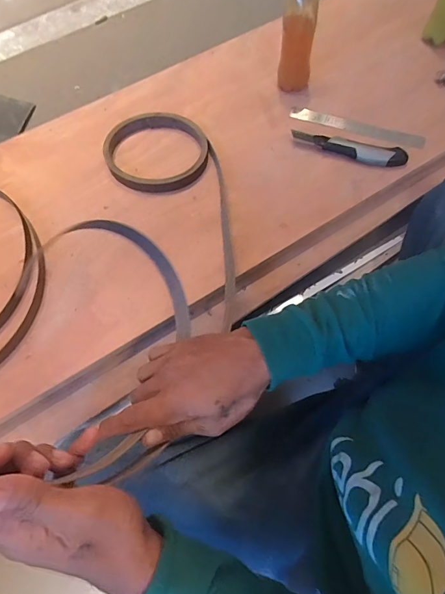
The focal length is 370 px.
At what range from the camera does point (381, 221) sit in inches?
24.38

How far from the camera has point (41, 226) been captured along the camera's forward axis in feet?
1.988

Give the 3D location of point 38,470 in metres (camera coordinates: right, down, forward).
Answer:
(-0.136, 0.128, 0.276)

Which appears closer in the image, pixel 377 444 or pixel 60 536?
pixel 60 536

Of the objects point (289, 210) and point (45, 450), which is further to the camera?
point (289, 210)

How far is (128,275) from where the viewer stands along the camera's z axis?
0.557m

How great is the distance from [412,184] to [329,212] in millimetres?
172

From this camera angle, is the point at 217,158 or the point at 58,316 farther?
the point at 217,158

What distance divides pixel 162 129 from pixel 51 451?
1.865 ft

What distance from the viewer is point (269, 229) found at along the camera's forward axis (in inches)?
22.89

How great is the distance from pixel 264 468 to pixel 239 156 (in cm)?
48.6

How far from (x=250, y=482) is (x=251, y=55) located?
29.02 inches

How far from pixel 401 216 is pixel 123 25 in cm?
71.8

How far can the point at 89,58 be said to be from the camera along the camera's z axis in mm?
787

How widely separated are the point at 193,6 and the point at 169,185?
516 millimetres

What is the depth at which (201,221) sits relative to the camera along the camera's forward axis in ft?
1.941

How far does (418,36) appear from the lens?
2.395ft

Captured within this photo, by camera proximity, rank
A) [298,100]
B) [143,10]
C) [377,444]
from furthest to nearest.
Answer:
1. [143,10]
2. [298,100]
3. [377,444]

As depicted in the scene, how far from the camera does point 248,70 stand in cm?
70.3

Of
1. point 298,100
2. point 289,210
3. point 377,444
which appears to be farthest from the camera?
point 298,100

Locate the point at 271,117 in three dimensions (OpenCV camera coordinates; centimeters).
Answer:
(8.8, -31.9, 66.5)

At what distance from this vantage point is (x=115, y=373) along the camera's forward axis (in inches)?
21.02

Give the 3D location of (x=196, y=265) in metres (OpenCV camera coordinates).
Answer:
(-0.039, -0.048, 0.564)
